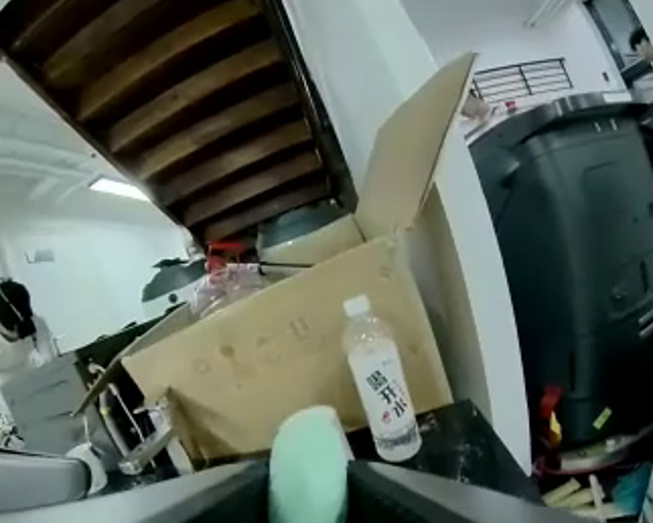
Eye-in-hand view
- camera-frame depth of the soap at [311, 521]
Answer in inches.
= 3.2
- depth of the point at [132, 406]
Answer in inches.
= 28.1
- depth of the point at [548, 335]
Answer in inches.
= 28.6
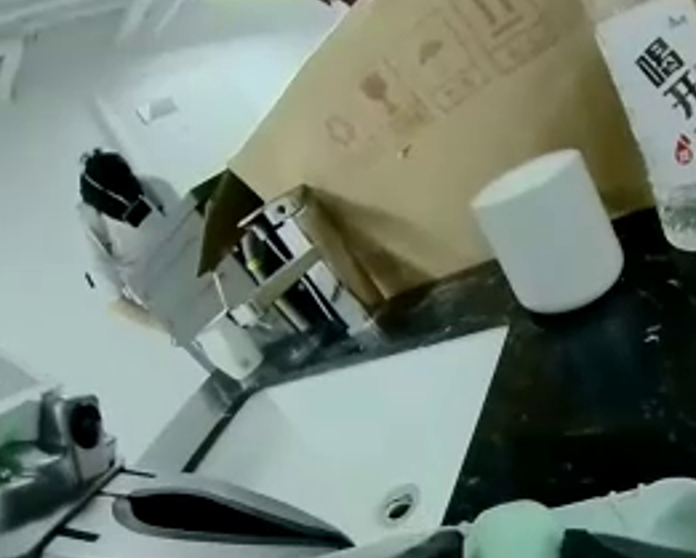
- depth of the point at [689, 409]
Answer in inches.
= 5.0
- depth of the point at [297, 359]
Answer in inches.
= 22.2
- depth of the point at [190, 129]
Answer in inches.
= 116.9
